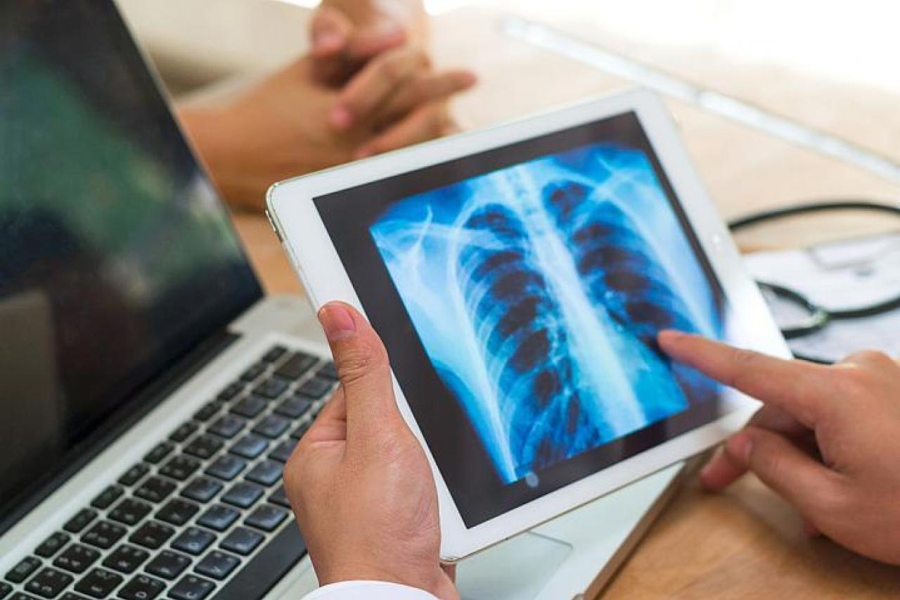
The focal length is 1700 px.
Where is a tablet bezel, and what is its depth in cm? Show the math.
Location: (696, 209)
Edges: (278, 183), (757, 404)
Size in pixels = √((757 - 278)² + (404 - 183)²) = 528 px
True size ≈ 26.0 cm
Depth = focal length × true size / size in pixels = 1700 × 26.0 / 528 = 83.7 cm
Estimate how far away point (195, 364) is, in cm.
95.1
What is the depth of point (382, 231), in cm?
80.6
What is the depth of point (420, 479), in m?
0.75
